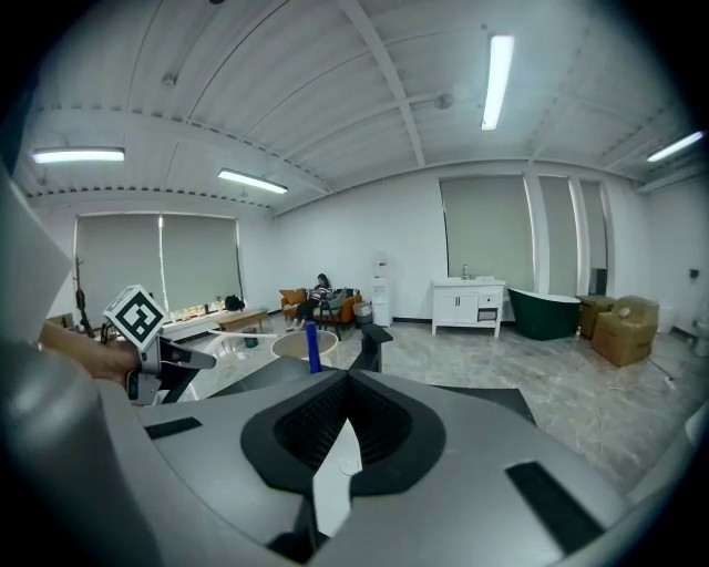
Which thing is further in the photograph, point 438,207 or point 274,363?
point 438,207

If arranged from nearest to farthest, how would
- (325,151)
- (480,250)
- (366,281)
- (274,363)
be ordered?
(274,363), (325,151), (480,250), (366,281)

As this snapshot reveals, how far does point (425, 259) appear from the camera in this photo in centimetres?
263.4

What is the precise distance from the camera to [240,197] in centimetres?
295.9

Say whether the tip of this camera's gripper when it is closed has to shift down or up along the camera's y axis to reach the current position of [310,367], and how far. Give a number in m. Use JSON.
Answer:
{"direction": "down", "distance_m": 0.178}

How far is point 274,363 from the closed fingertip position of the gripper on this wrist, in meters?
0.588

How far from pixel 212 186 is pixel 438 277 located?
4297 millimetres

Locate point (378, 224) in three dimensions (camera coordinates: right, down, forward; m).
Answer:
(0.508, -1.182, 2.924)

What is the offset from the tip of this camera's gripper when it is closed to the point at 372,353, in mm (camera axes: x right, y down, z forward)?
(62, 107, 287)

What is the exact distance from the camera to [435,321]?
226.2 cm

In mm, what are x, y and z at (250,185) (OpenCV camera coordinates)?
(-1879, -1954, 2595)

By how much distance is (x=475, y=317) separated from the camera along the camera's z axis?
6.497 feet

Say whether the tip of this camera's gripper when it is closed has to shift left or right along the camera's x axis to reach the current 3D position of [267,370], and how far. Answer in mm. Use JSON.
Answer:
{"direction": "left", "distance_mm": 287}

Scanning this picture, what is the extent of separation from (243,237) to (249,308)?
5.453 ft

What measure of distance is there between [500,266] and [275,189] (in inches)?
149.79

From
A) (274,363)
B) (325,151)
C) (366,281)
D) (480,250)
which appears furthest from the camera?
(366,281)

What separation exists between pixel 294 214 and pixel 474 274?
13.175 ft

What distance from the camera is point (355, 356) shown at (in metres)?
1.969

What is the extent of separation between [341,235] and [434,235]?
1759mm

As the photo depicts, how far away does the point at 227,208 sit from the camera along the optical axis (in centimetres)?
295.8

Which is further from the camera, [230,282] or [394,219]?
[230,282]

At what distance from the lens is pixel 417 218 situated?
2.599 m

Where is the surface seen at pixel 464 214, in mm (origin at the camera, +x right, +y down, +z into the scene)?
(1858, -1215, 2285)

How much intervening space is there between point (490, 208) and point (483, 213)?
14.0 centimetres

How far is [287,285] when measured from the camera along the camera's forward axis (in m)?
4.189

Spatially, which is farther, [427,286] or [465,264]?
[427,286]

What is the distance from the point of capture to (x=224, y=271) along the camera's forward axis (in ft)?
10.354
